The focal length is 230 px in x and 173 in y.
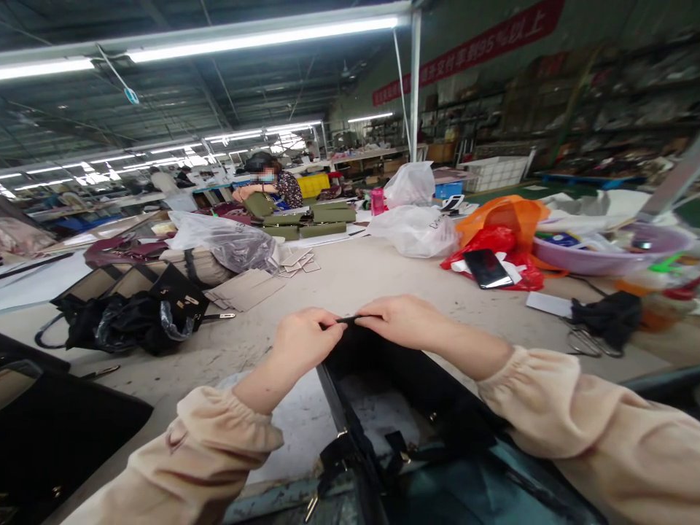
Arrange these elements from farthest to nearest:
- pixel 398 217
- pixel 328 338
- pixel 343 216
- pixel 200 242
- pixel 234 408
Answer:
1. pixel 343 216
2. pixel 398 217
3. pixel 200 242
4. pixel 328 338
5. pixel 234 408

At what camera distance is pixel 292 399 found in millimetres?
407

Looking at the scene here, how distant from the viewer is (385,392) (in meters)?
0.411

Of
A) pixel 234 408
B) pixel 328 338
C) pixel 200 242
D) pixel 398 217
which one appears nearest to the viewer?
pixel 234 408

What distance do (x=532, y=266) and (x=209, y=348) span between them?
91.8 cm

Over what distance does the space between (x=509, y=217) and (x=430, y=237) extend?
0.325m

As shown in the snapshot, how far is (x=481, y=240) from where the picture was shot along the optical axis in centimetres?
74.9

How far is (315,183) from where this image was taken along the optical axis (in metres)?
5.001

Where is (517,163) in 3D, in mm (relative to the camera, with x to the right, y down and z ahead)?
(2501, -1989, 3819)

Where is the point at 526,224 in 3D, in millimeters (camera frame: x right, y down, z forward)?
(483, -137, 695)

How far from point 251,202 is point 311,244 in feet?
2.481

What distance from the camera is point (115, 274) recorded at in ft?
2.004

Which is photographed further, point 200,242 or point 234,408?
point 200,242

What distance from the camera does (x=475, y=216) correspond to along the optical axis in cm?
75.1

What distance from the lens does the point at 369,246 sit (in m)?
0.982

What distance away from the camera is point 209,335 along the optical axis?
574 mm

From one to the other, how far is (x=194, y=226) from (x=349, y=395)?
0.772 m

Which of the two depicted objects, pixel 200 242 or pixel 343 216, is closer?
pixel 200 242

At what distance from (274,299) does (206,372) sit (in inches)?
12.03

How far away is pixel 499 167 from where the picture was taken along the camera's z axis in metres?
3.640

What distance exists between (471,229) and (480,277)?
205mm

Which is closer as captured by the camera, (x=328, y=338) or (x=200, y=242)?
(x=328, y=338)

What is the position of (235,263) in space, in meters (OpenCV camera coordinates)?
(-0.418, 0.005, 0.781)
